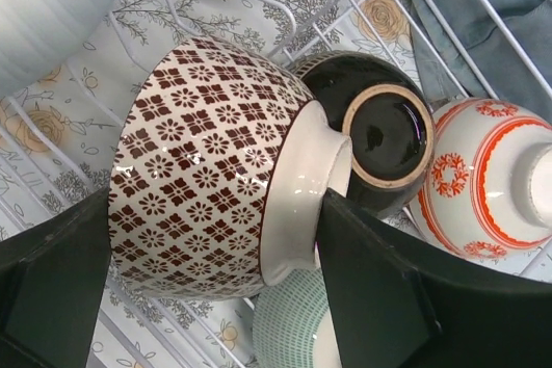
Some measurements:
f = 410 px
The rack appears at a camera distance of 26.9 cm.
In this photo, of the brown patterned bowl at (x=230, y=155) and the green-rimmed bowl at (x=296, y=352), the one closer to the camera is the brown patterned bowl.
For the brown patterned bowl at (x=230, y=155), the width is 6.7 cm.
